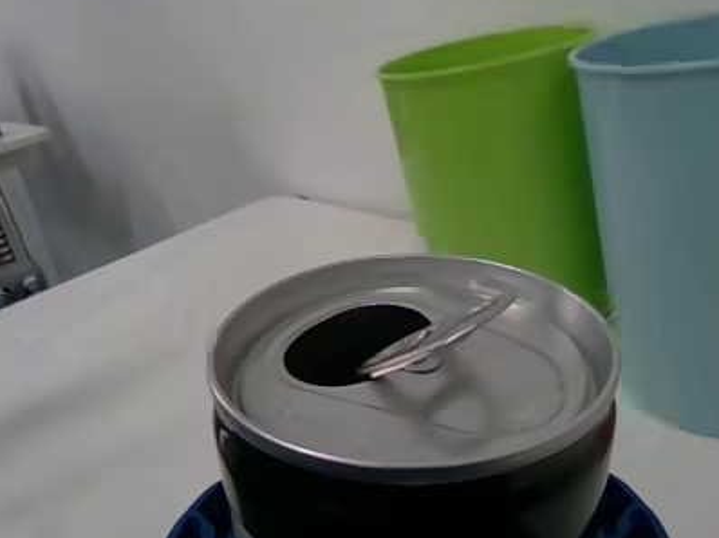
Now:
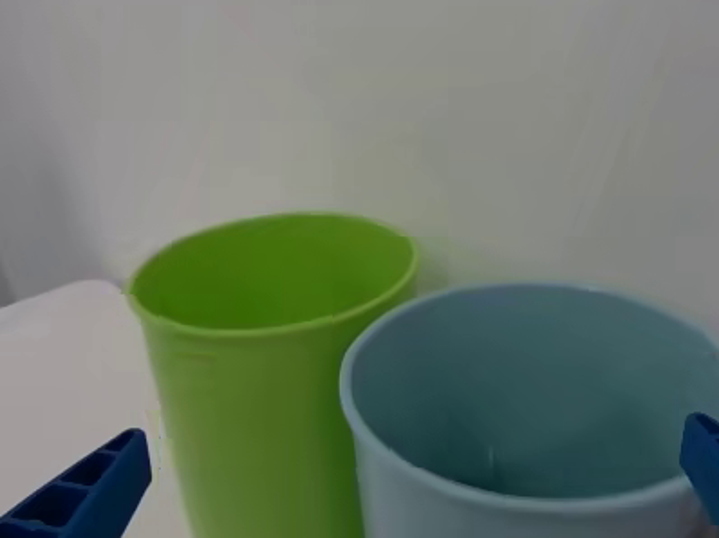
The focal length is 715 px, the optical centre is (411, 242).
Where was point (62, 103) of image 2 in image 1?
[233, 34]
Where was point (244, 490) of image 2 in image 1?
[484, 207]
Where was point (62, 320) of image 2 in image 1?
[255, 218]
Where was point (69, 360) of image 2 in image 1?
[273, 238]
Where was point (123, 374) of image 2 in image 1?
[322, 238]
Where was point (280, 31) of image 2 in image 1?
out of view
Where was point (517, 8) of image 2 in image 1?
out of view
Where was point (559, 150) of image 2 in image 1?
out of view
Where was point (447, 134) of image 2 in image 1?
out of view
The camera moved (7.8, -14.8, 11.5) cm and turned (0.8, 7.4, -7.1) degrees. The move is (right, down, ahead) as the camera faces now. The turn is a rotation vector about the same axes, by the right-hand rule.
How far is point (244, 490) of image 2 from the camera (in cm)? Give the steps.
Same point in image 1: (484, 207)
Lens distortion: small
With the camera's turn undone = (484, 207) rotated by (-0.8, -7.4, 7.1) degrees = (395, 221)
Parallax in y = 221 − 490 = -269 px
Pixels from centre = 221 − 242 = -21 px
Depth = (focal length × move down − pixels from centre × move ahead) / parallax = (715 × (-14.8) − (-21) × 11.5) / (-269) = (-10582 − (-241.5)) / (-269) = -10340.5 / (-269) = 38.4 cm
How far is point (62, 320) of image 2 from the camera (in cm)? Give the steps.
Same point in image 1: (255, 218)
Lens distortion: small
With the camera's turn undone = (255, 218) rotated by (-0.8, -7.4, 7.1) degrees = (159, 202)
Parallax in y = 202 − 320 = -118 px
Pixels from centre = 202 − 242 = -40 px
Depth = (focal length × move down − pixels from centre × move ahead) / parallax = (715 × (-14.8) − (-40) × 11.5) / (-118) = (-10582 − (-460)) / (-118) = -10122 / (-118) = 85.8 cm
